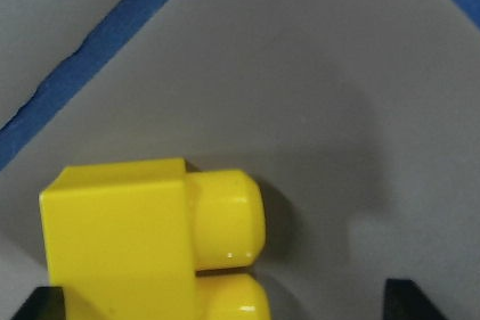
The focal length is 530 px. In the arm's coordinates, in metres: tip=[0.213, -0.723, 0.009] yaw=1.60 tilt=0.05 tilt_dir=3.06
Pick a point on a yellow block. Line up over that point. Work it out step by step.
Yellow block: at (149, 263)
Where the gripper would land: (226, 289)
Gap right in the picture ≈ -0.021 m
Gap up in the picture ≈ 0.017 m
Picture right, in the arm's axes = (cos(yaw), sin(yaw)) = (cos(1.60), sin(1.60)) = (-0.029, 1.000)
Picture up, in the arm's axes = (-sin(yaw), cos(yaw)) = (-1.000, -0.029)
Move = gap right × picture right + gap up × picture up = -0.021 × (-0.029, 1.000) + 0.017 × (-1.000, -0.029) = (-0.016, -0.021) m
Target = tip + move = (0.213, -0.723) + (-0.016, -0.021) = (0.197, -0.744) m
Length of the move = √((-0.016)² + (-0.021)²) = 0.026 m
Already lined up (within 0.02 m)? 0.026 ≥ 0.02, so no
